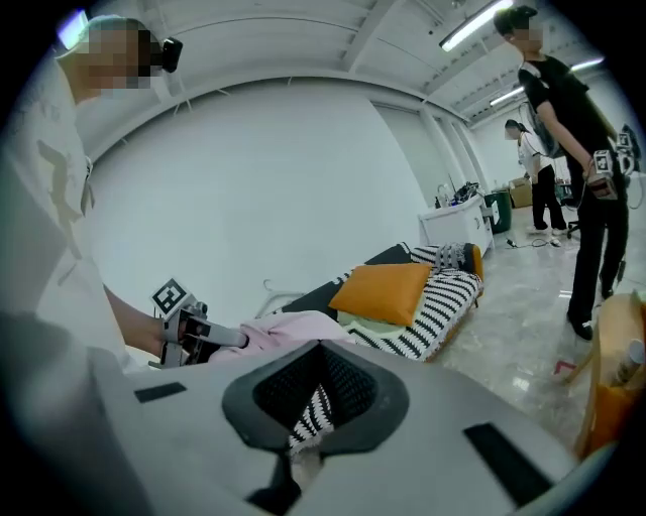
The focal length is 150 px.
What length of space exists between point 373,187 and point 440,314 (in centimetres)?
116.5

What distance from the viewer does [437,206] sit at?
151.4cm

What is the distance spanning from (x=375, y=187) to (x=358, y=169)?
0.759ft

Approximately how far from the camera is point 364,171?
4.201 feet

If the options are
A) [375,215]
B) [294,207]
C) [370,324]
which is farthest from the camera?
[375,215]

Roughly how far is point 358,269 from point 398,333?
1.536ft

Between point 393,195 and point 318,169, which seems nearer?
point 318,169

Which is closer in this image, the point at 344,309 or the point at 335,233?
the point at 344,309

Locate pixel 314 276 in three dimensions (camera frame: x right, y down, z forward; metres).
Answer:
(-0.072, 0.113, 1.095)

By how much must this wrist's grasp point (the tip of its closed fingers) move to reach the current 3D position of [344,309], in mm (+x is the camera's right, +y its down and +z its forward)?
(129, 240, 778)

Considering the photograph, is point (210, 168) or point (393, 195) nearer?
point (210, 168)

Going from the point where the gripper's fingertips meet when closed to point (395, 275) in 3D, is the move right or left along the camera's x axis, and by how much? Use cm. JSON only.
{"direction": "right", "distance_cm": 36.7}

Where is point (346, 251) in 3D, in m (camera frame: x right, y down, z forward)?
(0.175, -0.075, 1.183)

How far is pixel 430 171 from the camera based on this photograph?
191.2 centimetres

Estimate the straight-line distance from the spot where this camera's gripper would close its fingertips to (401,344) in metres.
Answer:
0.737

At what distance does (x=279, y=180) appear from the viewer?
1.038 metres

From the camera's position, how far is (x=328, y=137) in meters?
1.180

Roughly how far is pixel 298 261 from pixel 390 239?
2.798ft

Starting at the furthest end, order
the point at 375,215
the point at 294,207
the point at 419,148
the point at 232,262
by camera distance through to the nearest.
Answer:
the point at 419,148
the point at 375,215
the point at 294,207
the point at 232,262

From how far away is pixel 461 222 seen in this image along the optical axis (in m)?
1.090

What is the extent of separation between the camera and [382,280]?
0.754 m

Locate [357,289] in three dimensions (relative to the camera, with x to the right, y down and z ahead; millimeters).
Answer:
(186, 160, 829)

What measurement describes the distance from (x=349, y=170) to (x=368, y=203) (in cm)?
33.7

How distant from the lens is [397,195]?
1.391 metres

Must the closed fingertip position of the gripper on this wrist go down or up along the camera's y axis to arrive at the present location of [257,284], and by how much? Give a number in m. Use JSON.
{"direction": "down", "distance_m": 0.107}

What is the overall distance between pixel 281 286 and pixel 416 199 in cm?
165.3

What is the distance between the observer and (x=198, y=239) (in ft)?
2.801
